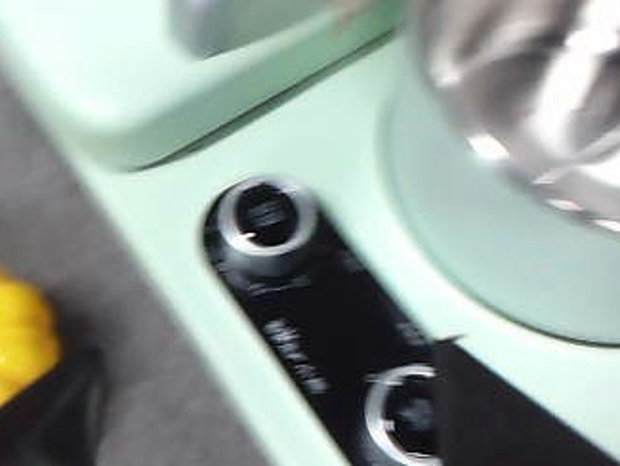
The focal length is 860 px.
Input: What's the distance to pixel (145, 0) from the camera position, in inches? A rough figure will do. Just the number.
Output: 13
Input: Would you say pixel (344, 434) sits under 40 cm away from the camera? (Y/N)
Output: Y
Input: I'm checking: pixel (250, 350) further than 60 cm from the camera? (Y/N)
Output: N
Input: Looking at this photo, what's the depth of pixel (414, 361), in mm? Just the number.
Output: 307
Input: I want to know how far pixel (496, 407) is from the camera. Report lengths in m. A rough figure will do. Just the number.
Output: 0.10
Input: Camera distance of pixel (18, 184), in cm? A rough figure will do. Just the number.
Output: 39
